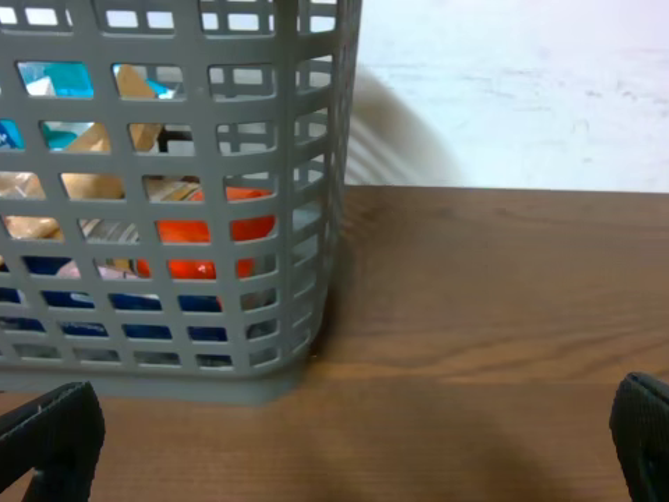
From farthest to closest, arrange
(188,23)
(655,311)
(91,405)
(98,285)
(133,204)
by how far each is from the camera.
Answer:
(655,311) > (98,285) > (133,204) > (188,23) > (91,405)

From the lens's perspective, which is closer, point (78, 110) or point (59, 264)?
point (78, 110)

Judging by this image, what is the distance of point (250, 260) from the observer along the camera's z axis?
0.760ft

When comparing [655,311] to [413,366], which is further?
[655,311]

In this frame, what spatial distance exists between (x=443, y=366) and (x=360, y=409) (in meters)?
0.07

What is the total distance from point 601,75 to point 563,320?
0.34 metres

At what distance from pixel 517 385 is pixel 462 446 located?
70 mm

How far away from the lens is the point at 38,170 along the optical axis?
0.20 m

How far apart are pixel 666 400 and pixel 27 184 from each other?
26.4 cm

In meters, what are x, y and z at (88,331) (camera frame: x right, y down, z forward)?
(-0.140, 0.046, 0.270)

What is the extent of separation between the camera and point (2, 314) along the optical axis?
0.859 feet

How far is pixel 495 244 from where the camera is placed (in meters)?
0.48

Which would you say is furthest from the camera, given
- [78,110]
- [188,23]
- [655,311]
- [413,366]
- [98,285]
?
[655,311]

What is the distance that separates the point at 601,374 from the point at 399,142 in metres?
0.38

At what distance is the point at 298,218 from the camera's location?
0.24 metres

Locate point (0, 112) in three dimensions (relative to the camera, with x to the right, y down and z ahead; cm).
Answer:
(-13.1, -5.5, 18.7)

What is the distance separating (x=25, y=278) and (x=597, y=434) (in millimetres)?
343

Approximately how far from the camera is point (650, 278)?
1.381ft

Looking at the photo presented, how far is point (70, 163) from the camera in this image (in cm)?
19.7

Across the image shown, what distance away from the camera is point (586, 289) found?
0.41 m

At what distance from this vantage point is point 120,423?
0.979ft

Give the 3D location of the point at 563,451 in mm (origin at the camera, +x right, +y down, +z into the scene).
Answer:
(142, 124, 268)

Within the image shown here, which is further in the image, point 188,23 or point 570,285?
point 570,285
